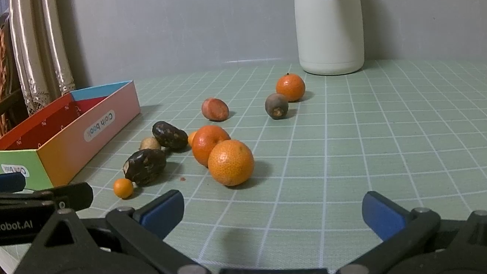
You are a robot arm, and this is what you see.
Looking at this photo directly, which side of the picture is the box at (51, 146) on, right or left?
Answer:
left
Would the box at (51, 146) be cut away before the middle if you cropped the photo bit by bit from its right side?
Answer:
no
